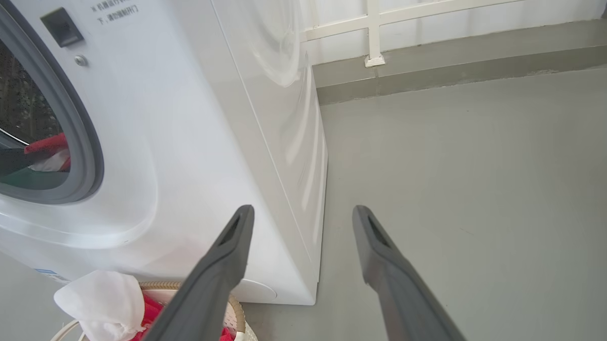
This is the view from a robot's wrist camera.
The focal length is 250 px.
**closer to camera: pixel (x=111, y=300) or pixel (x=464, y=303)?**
Pixel (x=111, y=300).

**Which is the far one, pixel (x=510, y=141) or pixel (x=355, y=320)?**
Pixel (x=510, y=141).

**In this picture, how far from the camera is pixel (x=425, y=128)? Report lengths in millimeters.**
786 mm.

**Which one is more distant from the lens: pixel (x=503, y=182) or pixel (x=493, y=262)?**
Pixel (x=503, y=182).

